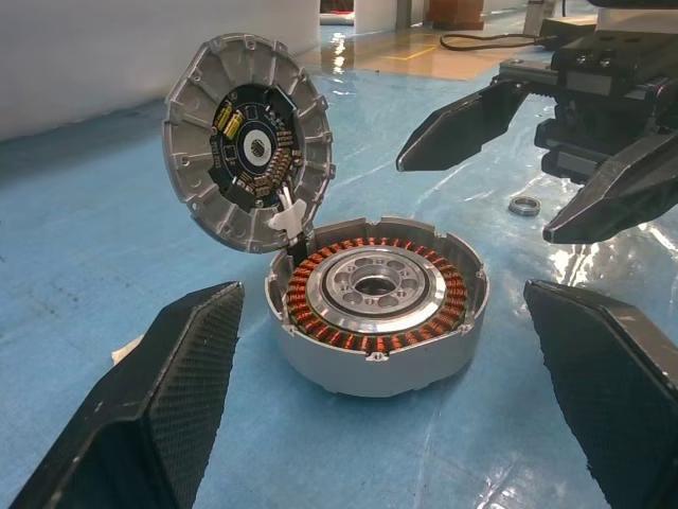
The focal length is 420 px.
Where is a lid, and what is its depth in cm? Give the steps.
Location: (248, 135)
Opposite edges: (240, 34), (255, 251)
Apparent span = √((255 − 240)² + (251 − 34)²) = 218 px
Real span ≈ 9.0 cm
Depth = focal length × real span / apparent span = 420 × 9.0 / 218 = 17.3 cm
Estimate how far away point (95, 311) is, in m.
0.22
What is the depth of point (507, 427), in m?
0.15
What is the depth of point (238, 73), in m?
0.17
